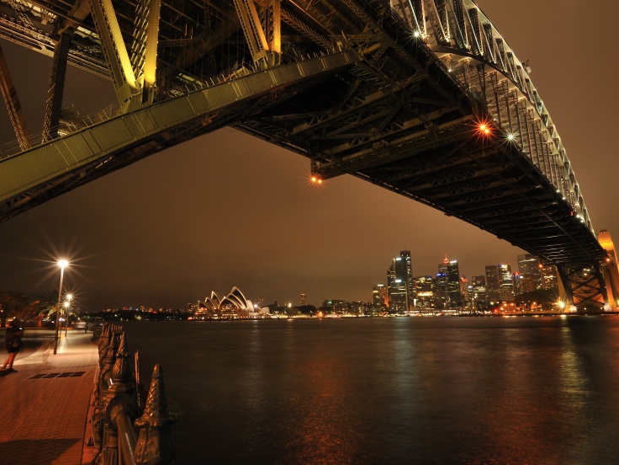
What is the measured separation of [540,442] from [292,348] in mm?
30683

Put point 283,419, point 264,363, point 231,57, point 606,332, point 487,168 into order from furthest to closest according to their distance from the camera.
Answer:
point 606,332 > point 487,168 > point 264,363 > point 231,57 > point 283,419

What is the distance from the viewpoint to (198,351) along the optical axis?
37.1 metres

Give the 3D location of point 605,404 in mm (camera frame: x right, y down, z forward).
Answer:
(10438, 6055, 13616)

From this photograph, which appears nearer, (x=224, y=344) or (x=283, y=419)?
(x=283, y=419)

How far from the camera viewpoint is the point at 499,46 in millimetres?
45936

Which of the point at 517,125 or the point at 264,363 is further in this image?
the point at 517,125

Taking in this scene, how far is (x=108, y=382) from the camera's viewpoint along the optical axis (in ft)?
17.8

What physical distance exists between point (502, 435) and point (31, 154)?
13619mm

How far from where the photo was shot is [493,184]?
37.2 meters

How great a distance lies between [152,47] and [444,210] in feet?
135

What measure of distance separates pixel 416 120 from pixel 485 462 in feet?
71.7

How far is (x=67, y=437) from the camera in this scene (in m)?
6.49

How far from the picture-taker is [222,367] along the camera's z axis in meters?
24.8

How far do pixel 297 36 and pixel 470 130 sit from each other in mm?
14013

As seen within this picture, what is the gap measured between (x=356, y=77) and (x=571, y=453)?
18810 mm

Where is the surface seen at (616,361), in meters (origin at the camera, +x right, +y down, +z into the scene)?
(19.35, 8.13, 24.34)

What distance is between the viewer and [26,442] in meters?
6.29

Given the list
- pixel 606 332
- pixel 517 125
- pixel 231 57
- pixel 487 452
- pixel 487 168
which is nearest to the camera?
pixel 487 452

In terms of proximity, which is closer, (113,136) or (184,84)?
(113,136)

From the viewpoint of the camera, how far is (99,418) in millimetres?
4617

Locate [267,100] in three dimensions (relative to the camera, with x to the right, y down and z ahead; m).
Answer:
(-1.59, -4.94, 14.52)

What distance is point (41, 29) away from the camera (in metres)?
13.3
